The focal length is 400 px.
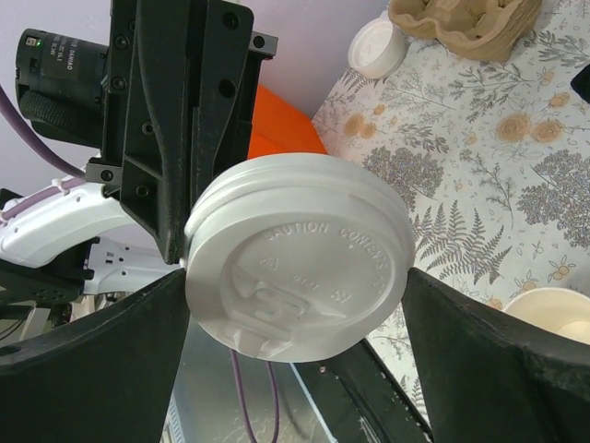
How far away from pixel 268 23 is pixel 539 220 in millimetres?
543

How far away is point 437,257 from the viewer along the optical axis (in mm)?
517

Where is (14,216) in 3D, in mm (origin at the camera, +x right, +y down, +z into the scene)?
(-282, -5, 399)

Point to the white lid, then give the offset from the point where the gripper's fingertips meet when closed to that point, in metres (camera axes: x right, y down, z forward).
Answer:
(299, 245), offset (0.001, -0.013, -0.026)

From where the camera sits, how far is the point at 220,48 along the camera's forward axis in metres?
0.176

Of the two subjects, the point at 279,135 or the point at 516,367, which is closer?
the point at 516,367

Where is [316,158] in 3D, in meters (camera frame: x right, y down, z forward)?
(0.007, -0.019, 0.121)

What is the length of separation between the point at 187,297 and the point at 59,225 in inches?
11.77

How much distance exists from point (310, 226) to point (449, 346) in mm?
50

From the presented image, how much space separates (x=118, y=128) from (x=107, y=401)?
15.7 centimetres

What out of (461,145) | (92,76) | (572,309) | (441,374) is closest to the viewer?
(441,374)

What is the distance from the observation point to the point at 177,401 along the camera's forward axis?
2.881ft

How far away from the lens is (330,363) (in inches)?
23.35

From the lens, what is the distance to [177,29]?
169 millimetres

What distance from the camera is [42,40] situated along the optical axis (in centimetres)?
23.8

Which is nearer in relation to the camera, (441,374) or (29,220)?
(441,374)

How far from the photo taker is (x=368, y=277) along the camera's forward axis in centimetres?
13.0

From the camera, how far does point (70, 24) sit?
23.12 inches
